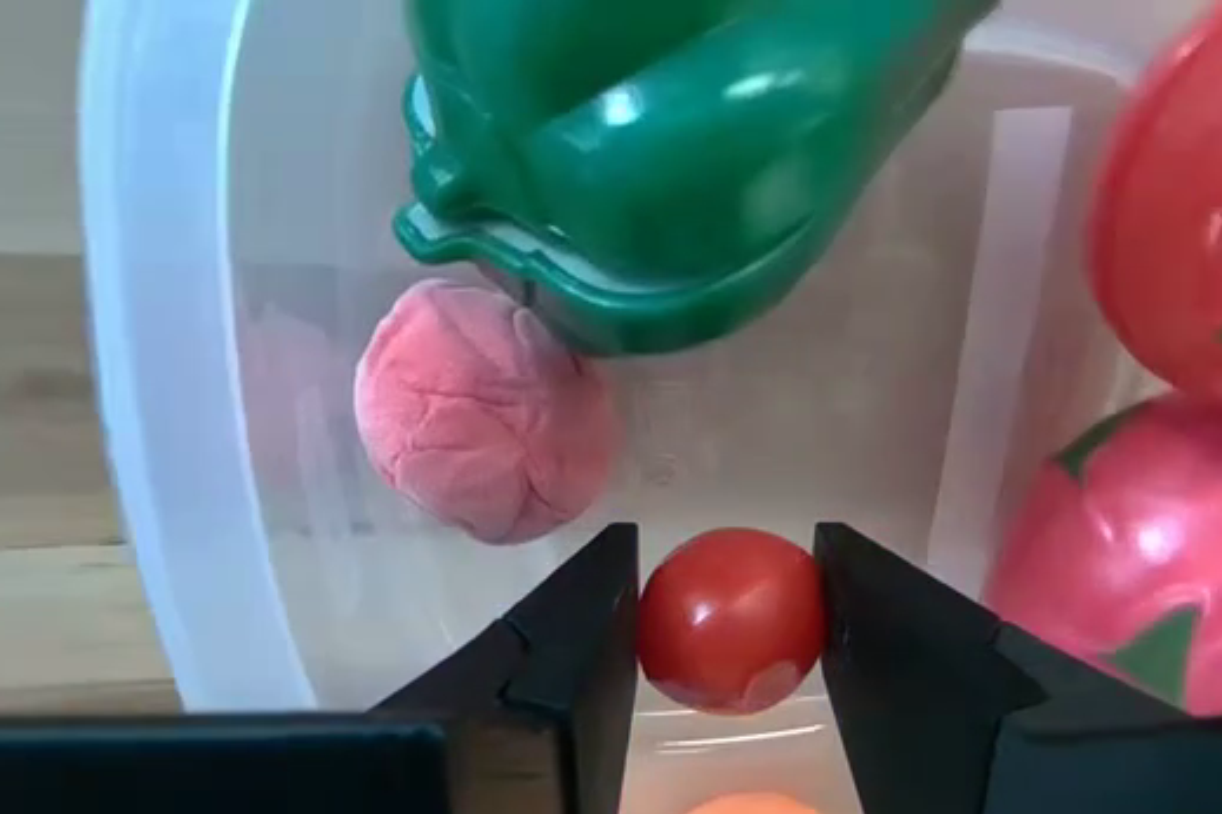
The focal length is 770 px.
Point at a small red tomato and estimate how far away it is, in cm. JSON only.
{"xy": [728, 610], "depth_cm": 8.6}
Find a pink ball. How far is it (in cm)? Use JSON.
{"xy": [483, 403], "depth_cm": 7.5}
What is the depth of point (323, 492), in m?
0.098
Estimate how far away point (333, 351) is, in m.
0.090
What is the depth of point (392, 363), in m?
0.077
